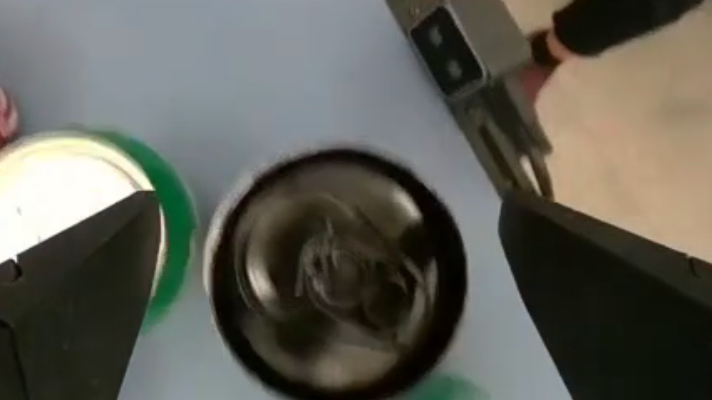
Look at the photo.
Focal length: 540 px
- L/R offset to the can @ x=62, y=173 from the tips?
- Left: 6.9 cm
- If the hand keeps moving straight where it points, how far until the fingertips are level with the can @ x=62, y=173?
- 3.5 cm
